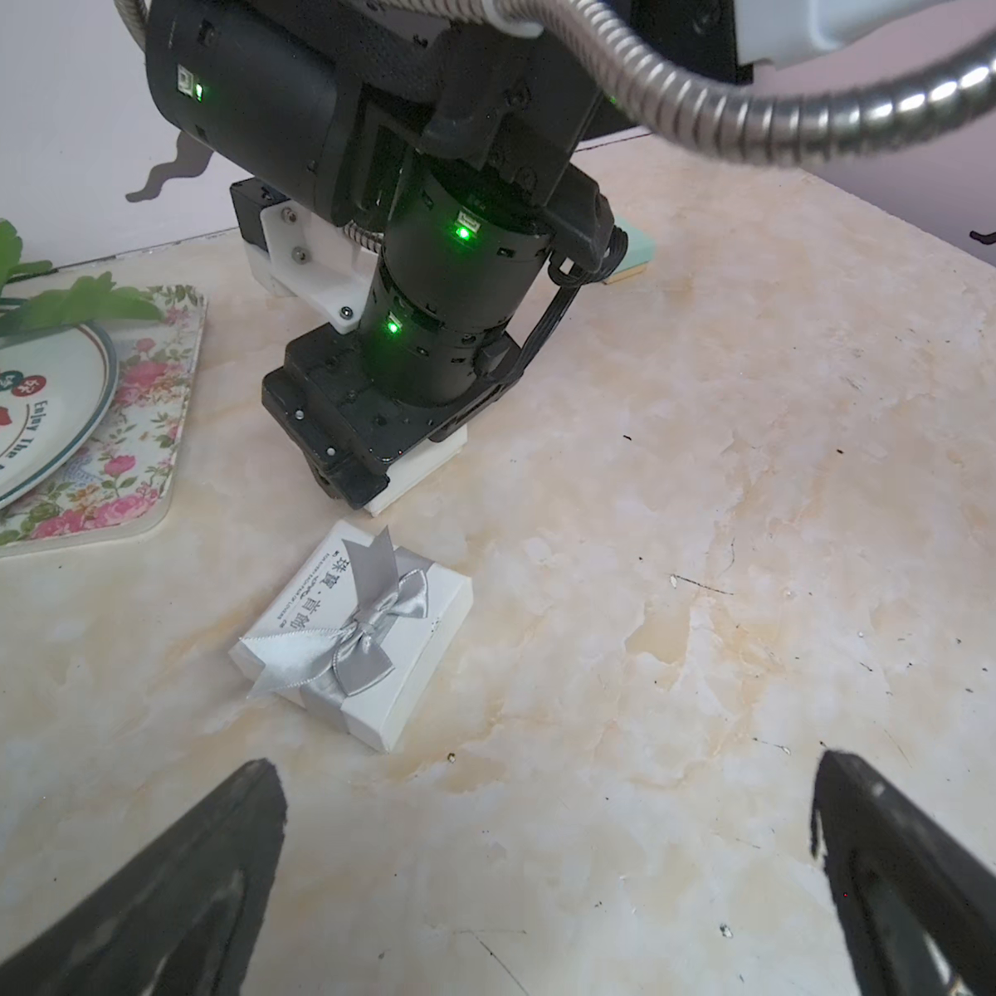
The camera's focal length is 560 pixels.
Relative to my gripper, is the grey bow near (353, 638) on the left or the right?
left

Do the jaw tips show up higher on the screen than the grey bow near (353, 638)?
no

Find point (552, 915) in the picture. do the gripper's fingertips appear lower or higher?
higher

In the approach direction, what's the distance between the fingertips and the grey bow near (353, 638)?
116 mm

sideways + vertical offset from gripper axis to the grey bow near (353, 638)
79 mm left and 73 mm down

